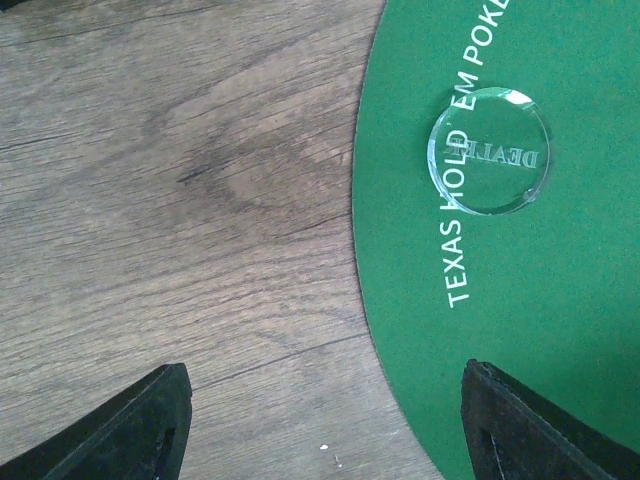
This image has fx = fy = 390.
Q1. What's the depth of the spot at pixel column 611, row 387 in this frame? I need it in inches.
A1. 8.1 in.

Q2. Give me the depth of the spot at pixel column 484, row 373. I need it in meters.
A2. 0.083 m.

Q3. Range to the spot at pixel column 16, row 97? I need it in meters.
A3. 0.178 m.

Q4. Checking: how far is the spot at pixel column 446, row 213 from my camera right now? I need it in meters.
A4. 0.193 m.

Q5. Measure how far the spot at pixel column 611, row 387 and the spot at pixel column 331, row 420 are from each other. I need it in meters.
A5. 0.149 m.

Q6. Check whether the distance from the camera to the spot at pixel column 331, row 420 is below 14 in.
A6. Yes.

